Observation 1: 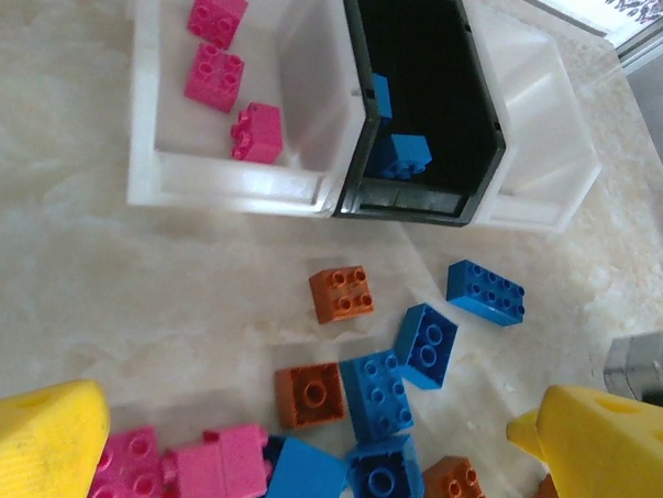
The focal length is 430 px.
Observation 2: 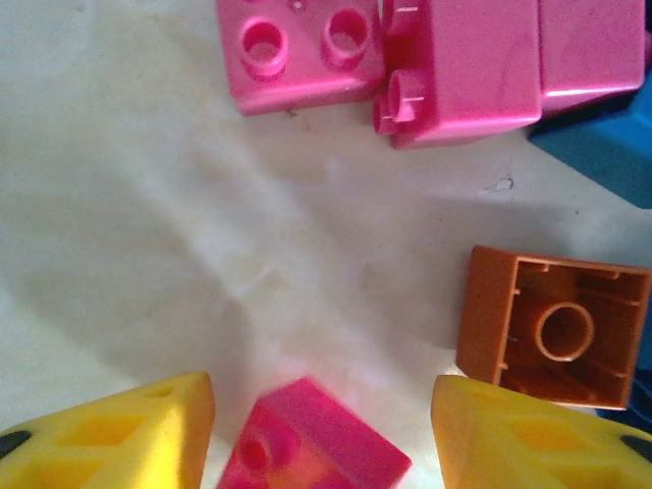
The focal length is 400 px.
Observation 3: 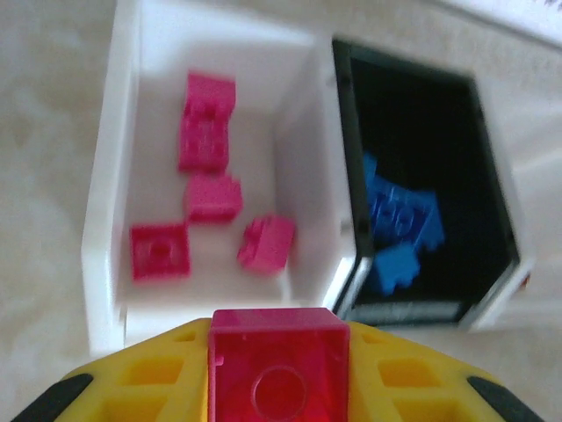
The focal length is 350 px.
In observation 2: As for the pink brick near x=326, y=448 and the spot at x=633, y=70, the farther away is the pink brick near x=326, y=448.
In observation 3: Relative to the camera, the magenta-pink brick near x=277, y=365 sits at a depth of 72 mm.
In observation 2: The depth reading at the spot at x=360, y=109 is 99 mm.
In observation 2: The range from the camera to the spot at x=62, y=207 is 96 mm.
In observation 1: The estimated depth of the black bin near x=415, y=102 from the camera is 374 mm.
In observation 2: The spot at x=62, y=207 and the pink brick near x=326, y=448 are 85 mm apart.
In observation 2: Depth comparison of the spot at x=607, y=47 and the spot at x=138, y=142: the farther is the spot at x=138, y=142.
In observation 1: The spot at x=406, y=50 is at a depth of 377 mm.
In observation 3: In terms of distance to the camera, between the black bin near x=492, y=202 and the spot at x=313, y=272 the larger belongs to the black bin near x=492, y=202.
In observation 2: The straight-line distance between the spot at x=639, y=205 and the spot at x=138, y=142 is 130 mm.
